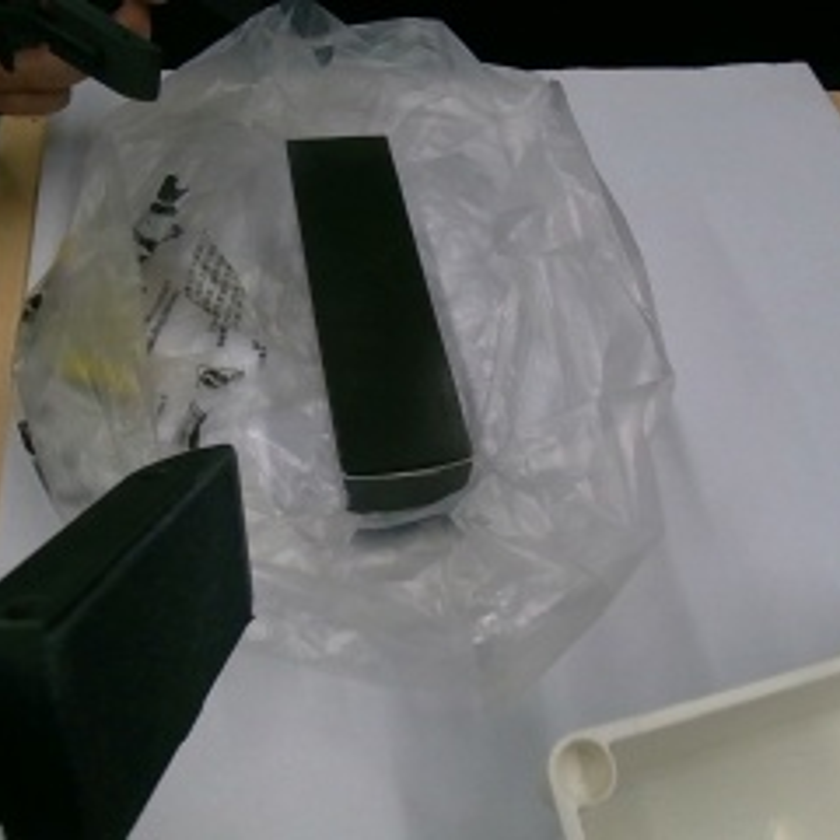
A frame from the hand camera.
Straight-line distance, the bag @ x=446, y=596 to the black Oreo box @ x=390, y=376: 9.1 cm.
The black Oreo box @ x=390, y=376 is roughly 4.6 cm across.
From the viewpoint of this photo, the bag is 24.2 cm away.
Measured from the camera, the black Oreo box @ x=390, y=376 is 29.1 cm away.
